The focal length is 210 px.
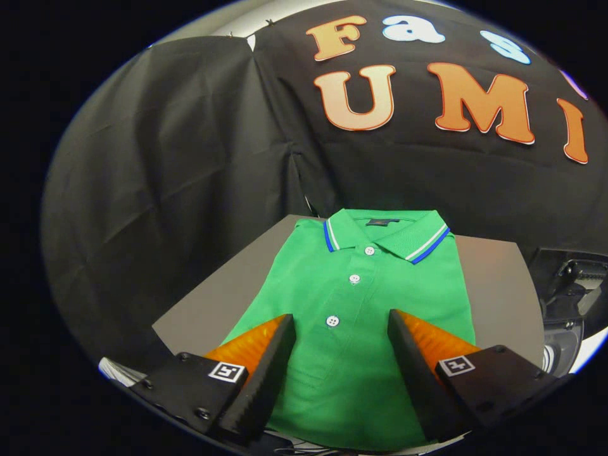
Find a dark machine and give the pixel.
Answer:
(568, 297)

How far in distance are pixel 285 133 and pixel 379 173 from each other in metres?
0.555

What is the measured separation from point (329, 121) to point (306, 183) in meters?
0.428

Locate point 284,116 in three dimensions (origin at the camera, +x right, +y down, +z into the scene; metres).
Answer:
(-0.133, -0.677, 0.962)

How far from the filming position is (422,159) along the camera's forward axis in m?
0.687

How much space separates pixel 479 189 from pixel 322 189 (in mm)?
803

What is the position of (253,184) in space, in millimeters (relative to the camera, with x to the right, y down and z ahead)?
(-252, -240, 973)

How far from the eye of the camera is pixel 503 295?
128mm

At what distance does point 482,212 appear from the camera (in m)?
0.615

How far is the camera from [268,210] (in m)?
1.062

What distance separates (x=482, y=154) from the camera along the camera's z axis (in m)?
0.497

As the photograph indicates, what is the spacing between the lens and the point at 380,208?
3.189ft

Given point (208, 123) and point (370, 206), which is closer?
point (208, 123)

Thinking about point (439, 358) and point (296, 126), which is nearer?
point (439, 358)

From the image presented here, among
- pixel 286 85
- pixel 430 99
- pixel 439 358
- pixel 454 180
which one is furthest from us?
pixel 286 85

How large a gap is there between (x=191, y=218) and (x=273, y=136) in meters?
0.605

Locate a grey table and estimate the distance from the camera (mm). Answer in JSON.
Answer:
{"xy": [498, 285], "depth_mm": 142}

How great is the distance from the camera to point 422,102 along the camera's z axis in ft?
1.772

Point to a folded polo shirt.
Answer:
(359, 304)

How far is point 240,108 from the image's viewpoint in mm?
816
